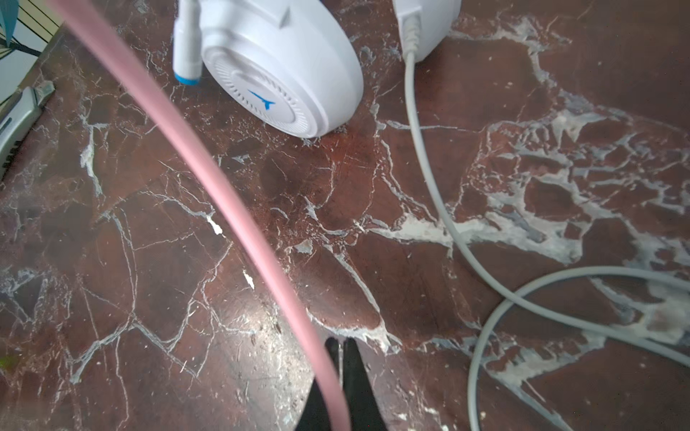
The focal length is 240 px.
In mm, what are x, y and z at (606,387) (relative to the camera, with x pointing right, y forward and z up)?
(127, 115, -78)

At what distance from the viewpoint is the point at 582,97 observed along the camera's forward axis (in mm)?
141

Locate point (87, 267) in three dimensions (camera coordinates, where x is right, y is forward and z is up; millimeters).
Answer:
(-241, 233, -51)

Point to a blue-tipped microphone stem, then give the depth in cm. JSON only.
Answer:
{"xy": [187, 49], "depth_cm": 9.6}

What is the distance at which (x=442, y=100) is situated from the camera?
6.48 inches

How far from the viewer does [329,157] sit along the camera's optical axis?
181 millimetres

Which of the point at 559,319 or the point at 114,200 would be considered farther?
the point at 114,200

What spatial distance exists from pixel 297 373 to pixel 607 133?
0.740ft

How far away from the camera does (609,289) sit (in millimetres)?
122

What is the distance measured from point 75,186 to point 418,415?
378 mm

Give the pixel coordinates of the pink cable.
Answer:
(230, 209)

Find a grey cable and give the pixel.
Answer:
[430,187]

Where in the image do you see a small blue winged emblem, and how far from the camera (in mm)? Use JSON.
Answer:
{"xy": [265, 101], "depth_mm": 140}

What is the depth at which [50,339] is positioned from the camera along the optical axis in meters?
0.229

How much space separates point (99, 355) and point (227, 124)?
0.713 ft

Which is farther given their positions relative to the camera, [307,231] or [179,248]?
[179,248]

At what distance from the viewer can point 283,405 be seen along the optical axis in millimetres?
156

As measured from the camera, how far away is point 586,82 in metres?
0.142

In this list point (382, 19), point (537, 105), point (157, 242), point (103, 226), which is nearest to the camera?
point (537, 105)

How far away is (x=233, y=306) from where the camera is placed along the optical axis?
7.10 inches

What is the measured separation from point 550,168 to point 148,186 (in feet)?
1.033
